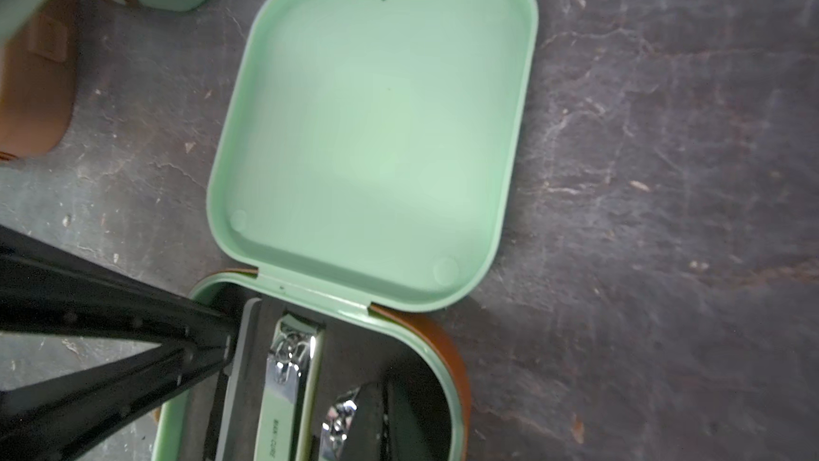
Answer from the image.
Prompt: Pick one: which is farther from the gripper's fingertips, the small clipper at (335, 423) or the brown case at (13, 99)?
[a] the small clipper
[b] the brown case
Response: b

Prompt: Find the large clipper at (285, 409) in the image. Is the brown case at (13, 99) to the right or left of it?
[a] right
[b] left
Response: b

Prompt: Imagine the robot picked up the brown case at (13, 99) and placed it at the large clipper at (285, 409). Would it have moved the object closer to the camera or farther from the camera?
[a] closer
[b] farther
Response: a

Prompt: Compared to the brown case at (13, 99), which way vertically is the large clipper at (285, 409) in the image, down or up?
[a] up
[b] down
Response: b

